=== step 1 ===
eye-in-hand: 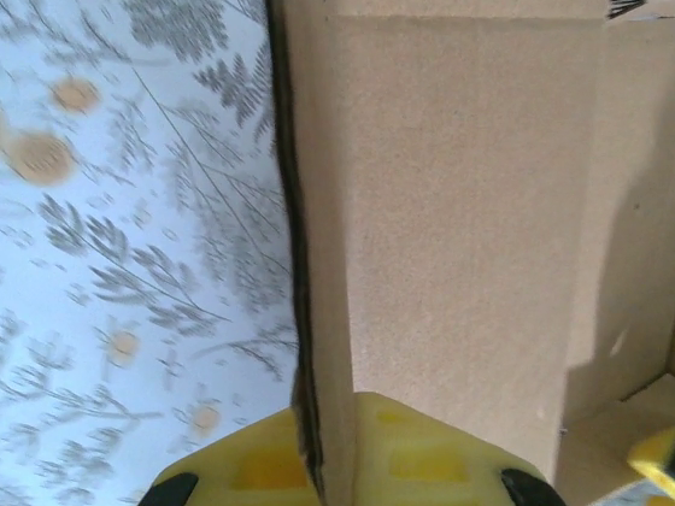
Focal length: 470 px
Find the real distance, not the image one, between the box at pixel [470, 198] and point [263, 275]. 16.9 centimetres
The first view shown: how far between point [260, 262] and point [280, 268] About 1.2 centimetres apart.
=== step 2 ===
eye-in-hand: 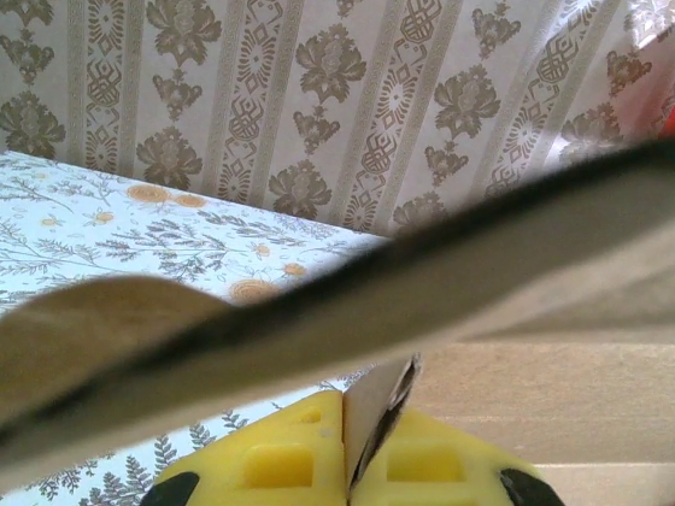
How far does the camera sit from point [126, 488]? I'd say 21.5 centimetres.
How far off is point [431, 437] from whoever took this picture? About 7.3 centimetres from the camera.
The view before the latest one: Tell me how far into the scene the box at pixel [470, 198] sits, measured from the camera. About 13.0 centimetres.
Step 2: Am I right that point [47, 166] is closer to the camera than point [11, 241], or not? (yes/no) No
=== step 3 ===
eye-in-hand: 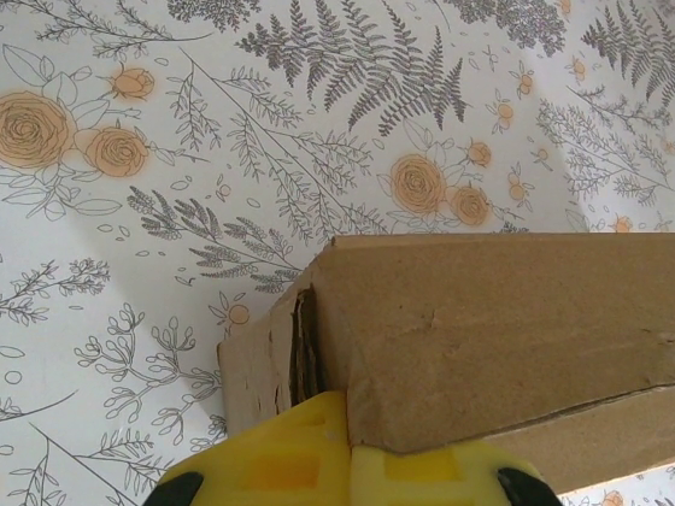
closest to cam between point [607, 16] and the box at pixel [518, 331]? The box at pixel [518, 331], it seems.
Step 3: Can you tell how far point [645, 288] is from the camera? That's 11.4 centimetres.
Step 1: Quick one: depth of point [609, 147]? 17.2 centimetres from the camera.
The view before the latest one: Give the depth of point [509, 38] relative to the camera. Roughly 44.1 centimetres.
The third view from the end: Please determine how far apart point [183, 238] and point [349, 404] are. 20.2 centimetres
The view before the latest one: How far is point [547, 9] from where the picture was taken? It's about 42.9 centimetres away.
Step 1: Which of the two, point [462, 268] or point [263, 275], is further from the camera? I think point [263, 275].
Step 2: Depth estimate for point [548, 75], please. About 45.7 centimetres from the camera.
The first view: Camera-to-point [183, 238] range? Roughly 26.2 centimetres.
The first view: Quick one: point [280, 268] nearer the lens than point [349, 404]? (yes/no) No
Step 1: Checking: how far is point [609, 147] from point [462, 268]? roughly 8.8 centimetres
